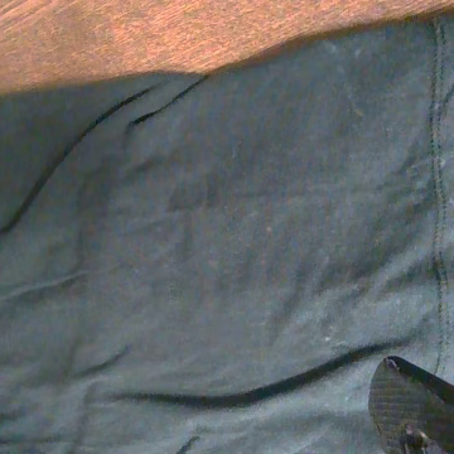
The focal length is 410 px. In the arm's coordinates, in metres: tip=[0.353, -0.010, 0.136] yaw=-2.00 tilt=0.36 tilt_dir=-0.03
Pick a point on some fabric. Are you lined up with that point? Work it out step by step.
Fabric: at (188, 238)
Where the gripper would land: (218, 261)
Gap right in the picture ≈ -0.018 m
Gap up in the picture ≈ 0.013 m
Picture right, in the arm's axes = (cos(yaw), sin(yaw)) = (cos(-2.00), sin(-2.00)) = (-0.416, -0.909)
Picture up, in the arm's axes = (-sin(yaw), cos(yaw)) = (0.909, -0.416)
Move = gap right * picture right + gap up * picture up = -0.018 * (-0.416, -0.909) + 0.013 * (0.909, -0.416) = (0.019, 0.011) m
Target = tip + move = (0.353, -0.010) + (0.019, 0.011) = (0.372, 0.001) m
Length of the move = sqrt(0.019^2 + 0.011^2) = 0.022 m
Lined up (within 0.02 m)? 0.022 >= 0.02, so no
